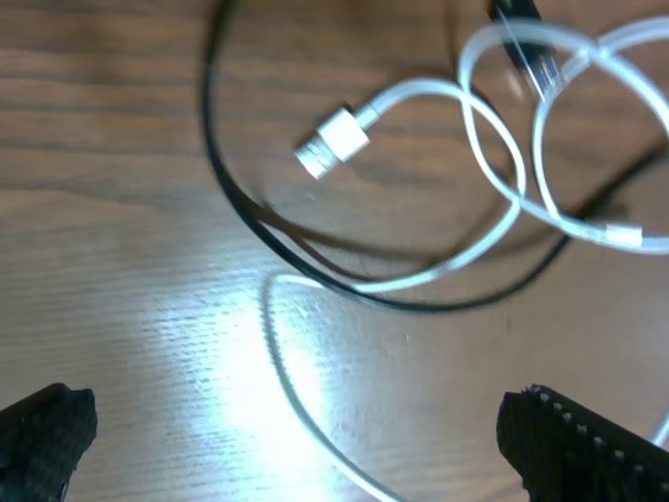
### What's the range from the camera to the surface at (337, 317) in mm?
207

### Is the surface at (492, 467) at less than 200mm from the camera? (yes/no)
no

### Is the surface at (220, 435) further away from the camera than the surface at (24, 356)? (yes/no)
yes

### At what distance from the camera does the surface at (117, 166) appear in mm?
163

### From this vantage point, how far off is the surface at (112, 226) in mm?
170

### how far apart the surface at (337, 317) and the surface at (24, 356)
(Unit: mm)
135

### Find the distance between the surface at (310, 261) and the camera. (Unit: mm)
194

